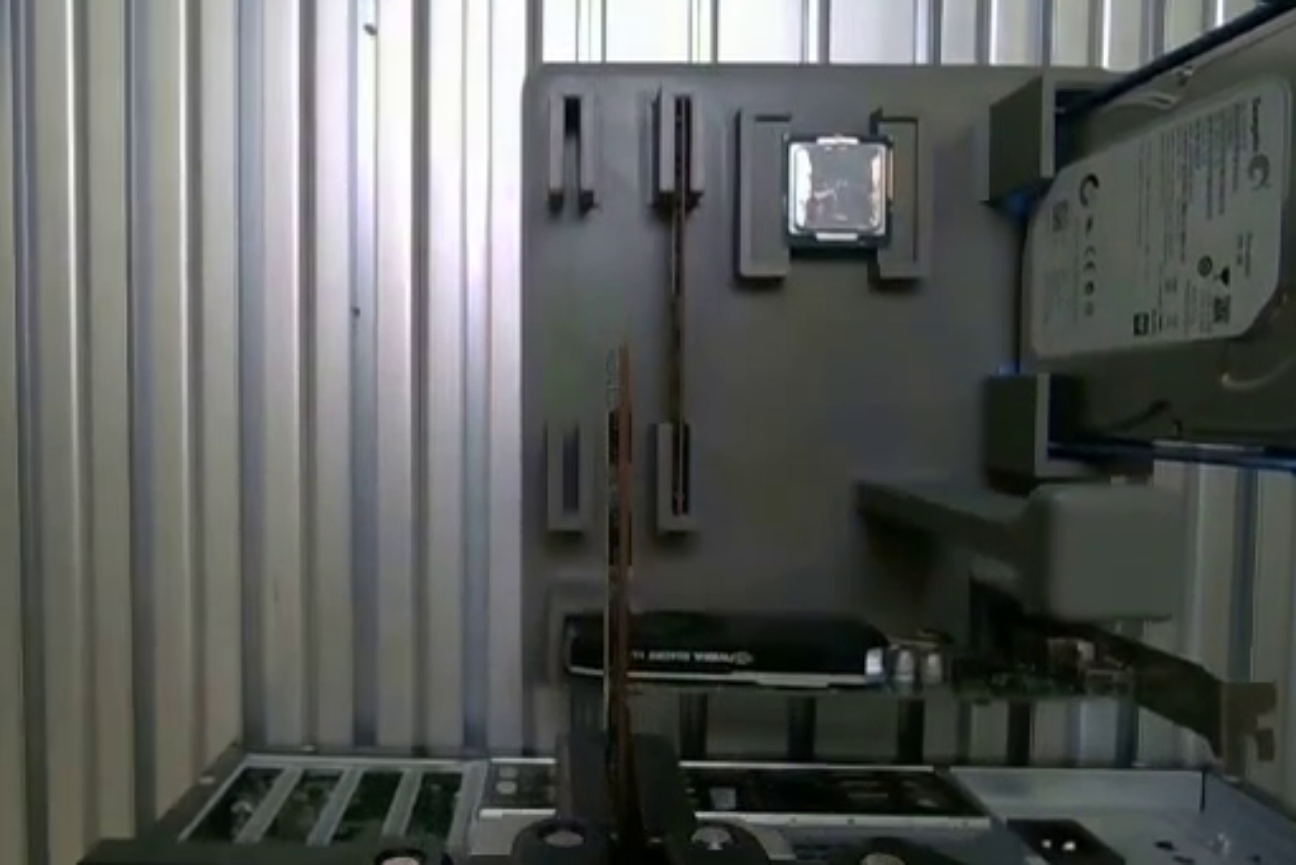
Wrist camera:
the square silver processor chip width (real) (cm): 3.5
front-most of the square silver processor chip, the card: card
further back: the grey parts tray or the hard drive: grey parts tray
